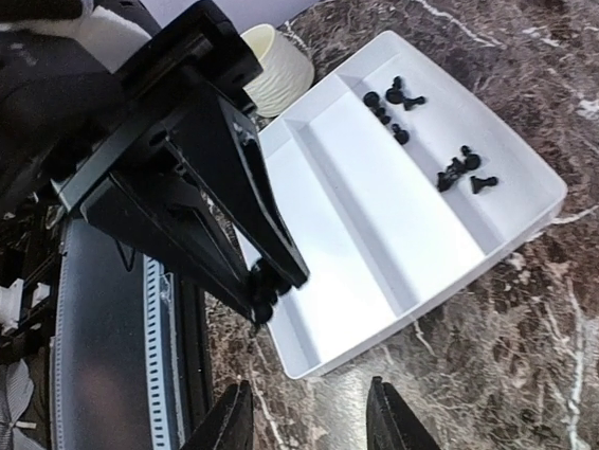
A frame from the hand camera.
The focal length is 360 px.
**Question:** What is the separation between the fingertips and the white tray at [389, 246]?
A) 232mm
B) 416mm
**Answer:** A) 232mm

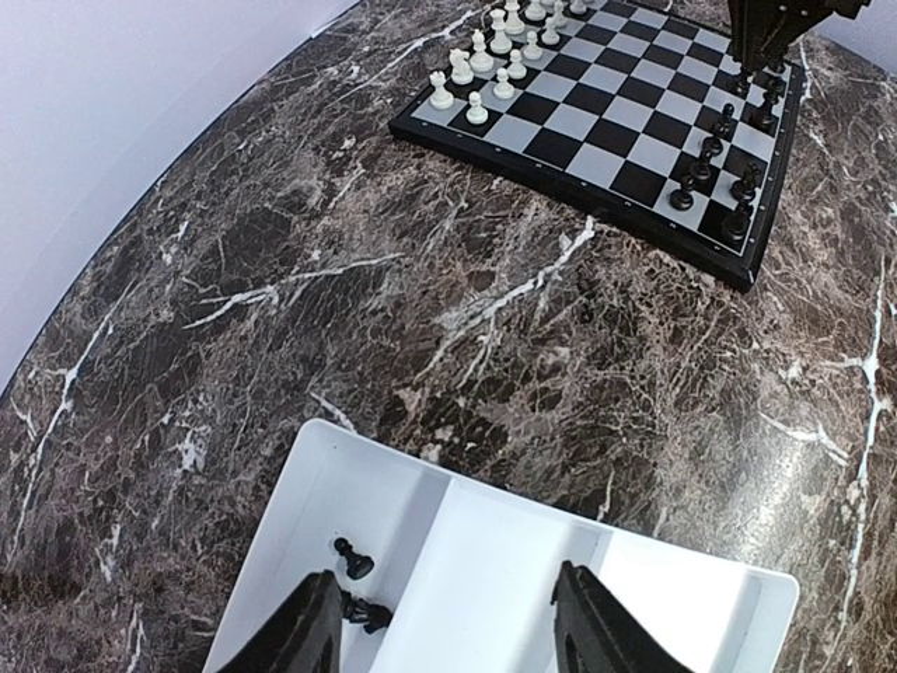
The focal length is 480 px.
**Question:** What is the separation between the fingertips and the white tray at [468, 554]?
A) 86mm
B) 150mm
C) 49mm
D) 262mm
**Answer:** B) 150mm

